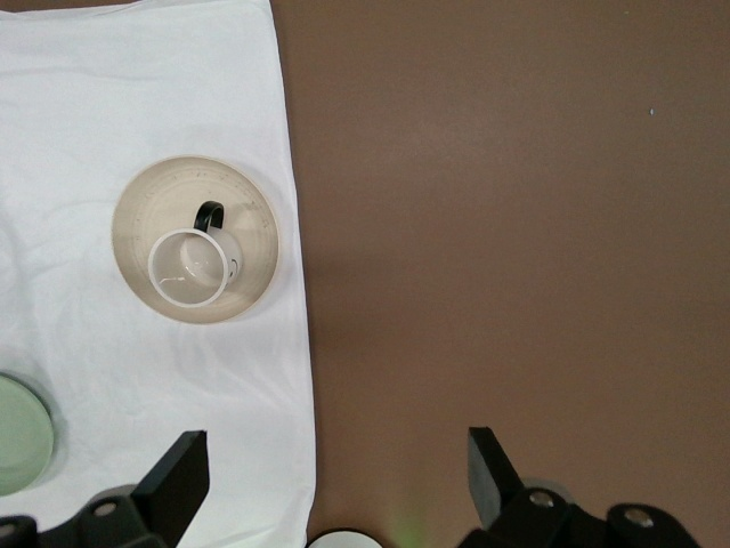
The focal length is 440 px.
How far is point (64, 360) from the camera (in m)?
0.642
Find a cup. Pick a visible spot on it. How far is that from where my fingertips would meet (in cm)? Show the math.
Where the fingertips would meet: at (338, 436), depth ≈ 16.4 cm
Cup: at (196, 262), depth ≈ 60.8 cm
Forward = object depth - fingertip depth = 60.8 - 16.4 = 44.4 cm
Right of the fingertips ≈ -22.5 cm
Down from the fingertips ≈ -7.9 cm
Distance = sqrt(forward^2 + right^2 + down^2) = sqrt(44.4^2 + (-22.5)^2 + (-7.9)^2) = 50.4 cm
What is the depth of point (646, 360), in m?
0.638
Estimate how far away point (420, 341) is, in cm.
63.7
